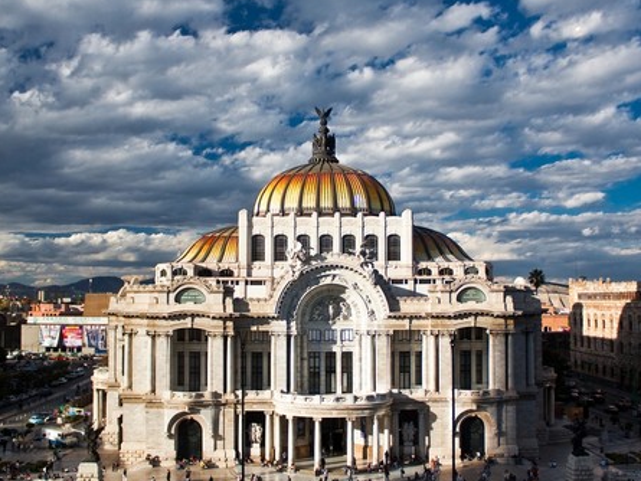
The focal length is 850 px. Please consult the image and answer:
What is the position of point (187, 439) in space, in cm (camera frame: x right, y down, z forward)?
(-1130, 1703, 7286)

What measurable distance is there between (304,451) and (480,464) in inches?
582

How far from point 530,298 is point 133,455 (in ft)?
126

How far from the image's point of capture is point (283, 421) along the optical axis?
71.7 meters

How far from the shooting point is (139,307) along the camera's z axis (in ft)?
246

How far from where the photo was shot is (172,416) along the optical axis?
71348 millimetres

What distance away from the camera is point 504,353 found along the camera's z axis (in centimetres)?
7355

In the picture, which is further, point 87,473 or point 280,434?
point 280,434

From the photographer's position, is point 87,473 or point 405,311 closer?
point 87,473

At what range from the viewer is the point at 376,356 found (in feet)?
238

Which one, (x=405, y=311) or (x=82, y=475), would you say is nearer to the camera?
(x=82, y=475)

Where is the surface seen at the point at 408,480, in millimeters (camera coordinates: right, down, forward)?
(6592, 18006, 64022)

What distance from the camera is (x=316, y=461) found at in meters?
67.8

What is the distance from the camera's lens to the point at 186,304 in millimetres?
73222

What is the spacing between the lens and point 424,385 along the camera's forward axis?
239ft

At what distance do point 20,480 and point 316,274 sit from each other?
92.8 ft

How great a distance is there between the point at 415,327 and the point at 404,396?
19.5ft

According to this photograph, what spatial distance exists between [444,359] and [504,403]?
254 inches

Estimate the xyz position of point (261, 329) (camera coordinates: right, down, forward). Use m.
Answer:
(-5.06, 7.61, 73.14)

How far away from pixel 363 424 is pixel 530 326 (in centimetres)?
1822

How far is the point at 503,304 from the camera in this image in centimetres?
7346
